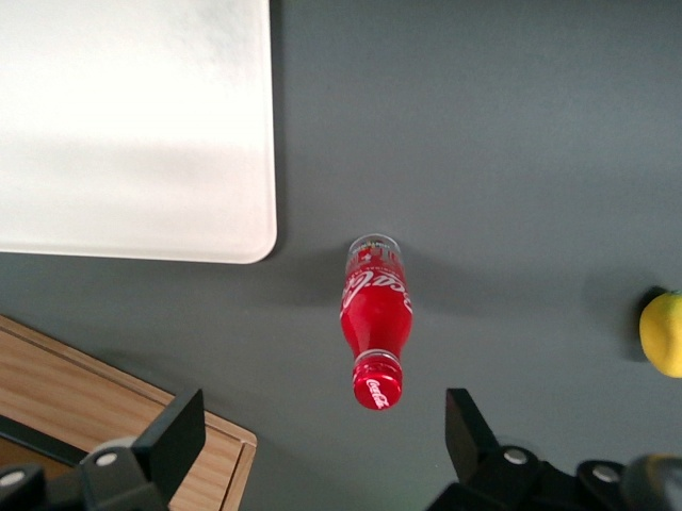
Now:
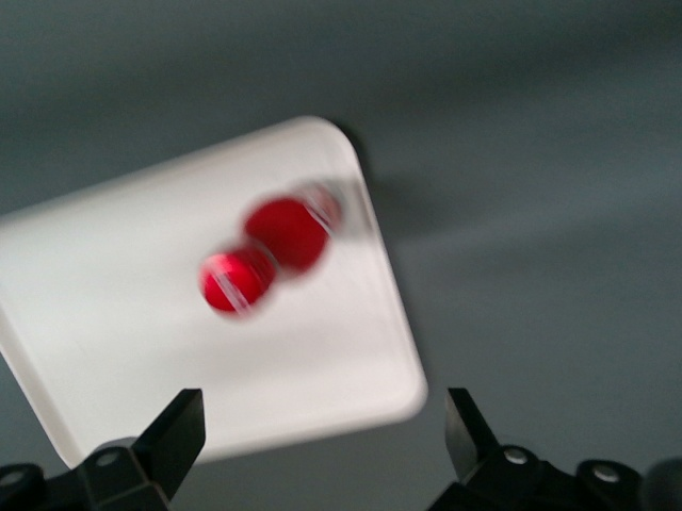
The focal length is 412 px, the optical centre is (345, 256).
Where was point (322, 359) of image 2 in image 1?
[191, 189]
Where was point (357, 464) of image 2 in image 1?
[202, 304]
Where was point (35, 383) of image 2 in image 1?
out of view
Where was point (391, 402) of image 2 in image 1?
[247, 251]
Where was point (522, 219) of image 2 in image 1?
[413, 108]
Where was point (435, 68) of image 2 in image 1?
out of view
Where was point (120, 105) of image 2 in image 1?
out of view
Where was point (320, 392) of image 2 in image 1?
[181, 222]
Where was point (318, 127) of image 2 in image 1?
out of view
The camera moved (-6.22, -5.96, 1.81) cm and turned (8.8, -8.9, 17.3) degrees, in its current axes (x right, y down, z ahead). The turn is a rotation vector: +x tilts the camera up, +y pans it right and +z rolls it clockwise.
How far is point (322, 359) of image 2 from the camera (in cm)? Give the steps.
In image 1: (191, 189)
Lens distortion: small
With the camera's turn undone = (191, 189) rotated by (-8.8, 8.9, -17.3) degrees = (257, 290)
Disparity in y = 290 − 359 = -69 px
Pixels from centre = 290 − 256 = 34 px
Depth = (focal length × move down − pixels from centre × move ahead) / disparity = (412 × (-5.96) − 34 × 1.81) / (-69) = (-2455.52 − 61.54) / (-69) = -2517.06 / (-69) = 36.5 cm
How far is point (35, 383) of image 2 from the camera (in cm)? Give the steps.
In image 1: out of view, so can't triangulate
Depth by eye ≈ 39.6 cm
